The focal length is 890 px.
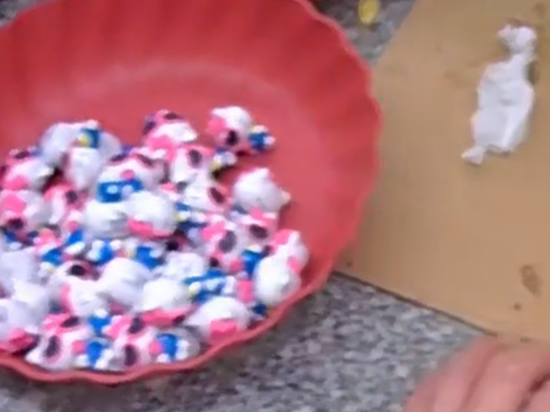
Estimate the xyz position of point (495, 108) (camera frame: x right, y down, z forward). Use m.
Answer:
(0.119, -0.052, 0.478)

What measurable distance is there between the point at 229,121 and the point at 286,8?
0.228 feet

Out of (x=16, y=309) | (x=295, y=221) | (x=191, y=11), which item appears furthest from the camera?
(x=191, y=11)

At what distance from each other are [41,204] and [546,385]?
0.867 ft

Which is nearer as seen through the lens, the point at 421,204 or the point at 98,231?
the point at 98,231

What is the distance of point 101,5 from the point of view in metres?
0.52

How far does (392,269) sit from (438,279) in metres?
0.02

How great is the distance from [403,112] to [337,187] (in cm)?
8.2

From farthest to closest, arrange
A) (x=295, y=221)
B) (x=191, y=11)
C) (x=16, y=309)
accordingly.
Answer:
1. (x=191, y=11)
2. (x=295, y=221)
3. (x=16, y=309)

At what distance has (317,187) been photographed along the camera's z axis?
46.3 cm

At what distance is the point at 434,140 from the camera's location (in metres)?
0.49

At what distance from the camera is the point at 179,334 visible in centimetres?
40.3

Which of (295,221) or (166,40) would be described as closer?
(295,221)

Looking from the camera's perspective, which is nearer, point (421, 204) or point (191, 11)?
point (421, 204)

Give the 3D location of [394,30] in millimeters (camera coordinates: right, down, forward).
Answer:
(73, -107, 553)

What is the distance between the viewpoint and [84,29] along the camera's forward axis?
1.733ft

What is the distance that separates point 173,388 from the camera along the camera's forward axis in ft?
1.40

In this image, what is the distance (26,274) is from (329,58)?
0.19 m

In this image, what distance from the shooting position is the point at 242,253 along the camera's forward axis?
423 mm

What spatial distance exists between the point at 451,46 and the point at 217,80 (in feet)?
0.45

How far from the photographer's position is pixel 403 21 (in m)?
0.55

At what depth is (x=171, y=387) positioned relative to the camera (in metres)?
0.43

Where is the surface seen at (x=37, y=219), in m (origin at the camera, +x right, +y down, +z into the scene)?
(-0.118, 0.007, 0.458)
